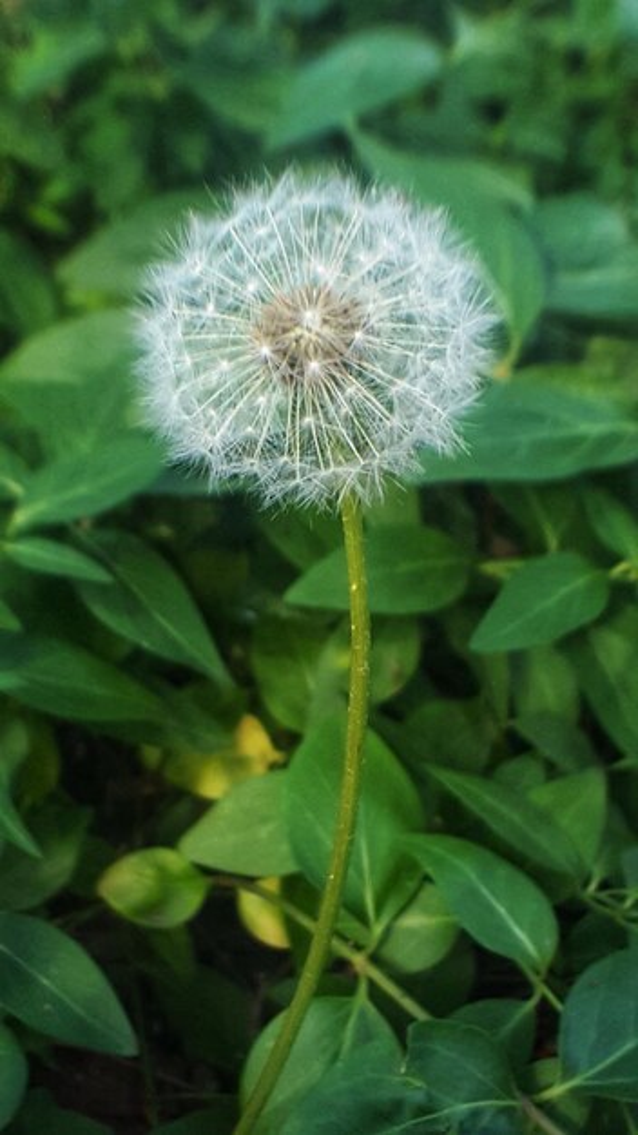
Does a 9 cm opening suffice to grasp the white dandelion puff across its width?
Answer: Yep
How far is the green stem seen at (x=339, y=950) located from the white dandelion puff seen at (x=312, y=339), in cm?
Answer: 9
As seen in the photo, which lies farther from the camera: the green stem seen at (x=339, y=950) or the broad green leaf seen at (x=473, y=220)?
Answer: broad green leaf
Guess how far the yellowish leaf seen at (x=263, y=916) is from the lens. Answer in cm.
Answer: 31
